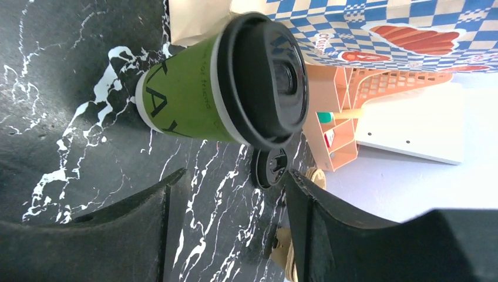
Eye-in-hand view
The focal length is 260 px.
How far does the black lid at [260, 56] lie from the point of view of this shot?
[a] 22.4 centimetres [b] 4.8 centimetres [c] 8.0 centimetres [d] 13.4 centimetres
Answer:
[d] 13.4 centimetres
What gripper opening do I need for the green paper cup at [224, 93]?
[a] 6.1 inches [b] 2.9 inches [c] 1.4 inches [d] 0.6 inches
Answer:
[b] 2.9 inches
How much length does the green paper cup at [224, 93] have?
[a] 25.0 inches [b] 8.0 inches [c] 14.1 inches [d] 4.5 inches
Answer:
[d] 4.5 inches
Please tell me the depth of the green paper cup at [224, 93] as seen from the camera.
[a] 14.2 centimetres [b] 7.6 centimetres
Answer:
[a] 14.2 centimetres
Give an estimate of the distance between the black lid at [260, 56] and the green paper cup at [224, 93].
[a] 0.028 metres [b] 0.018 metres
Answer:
[a] 0.028 metres
